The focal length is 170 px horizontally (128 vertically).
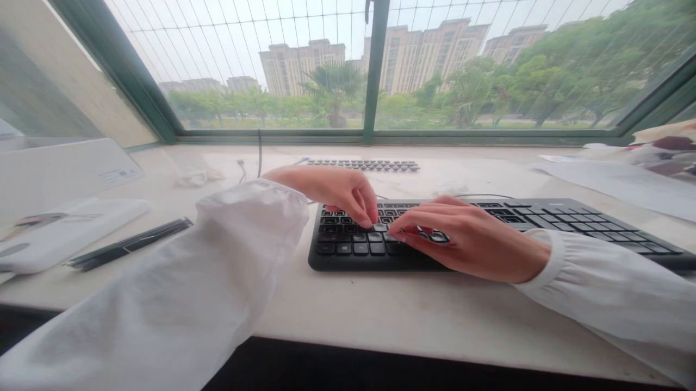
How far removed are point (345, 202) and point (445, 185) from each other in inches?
9.87

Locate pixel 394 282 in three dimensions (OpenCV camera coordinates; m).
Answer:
(0.055, 0.116, 0.169)

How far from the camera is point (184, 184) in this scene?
1.219ft

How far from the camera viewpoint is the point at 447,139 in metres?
0.704

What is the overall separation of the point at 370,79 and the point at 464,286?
0.731m

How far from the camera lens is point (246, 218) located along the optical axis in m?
0.124

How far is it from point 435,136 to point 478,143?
176 millimetres

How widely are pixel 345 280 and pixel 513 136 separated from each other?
950 mm

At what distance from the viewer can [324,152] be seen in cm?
66.4

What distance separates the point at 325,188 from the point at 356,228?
9.0 centimetres

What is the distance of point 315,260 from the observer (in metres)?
0.184

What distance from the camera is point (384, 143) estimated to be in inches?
28.40

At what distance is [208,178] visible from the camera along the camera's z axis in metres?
0.391

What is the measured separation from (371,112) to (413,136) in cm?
22.3

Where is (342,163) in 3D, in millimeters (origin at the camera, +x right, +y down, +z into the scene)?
(12, -125, 504)

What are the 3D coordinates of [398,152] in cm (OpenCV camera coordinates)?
(22.8, -21.6, 64.6)

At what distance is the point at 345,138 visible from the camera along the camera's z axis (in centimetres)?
72.9

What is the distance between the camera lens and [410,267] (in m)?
0.180
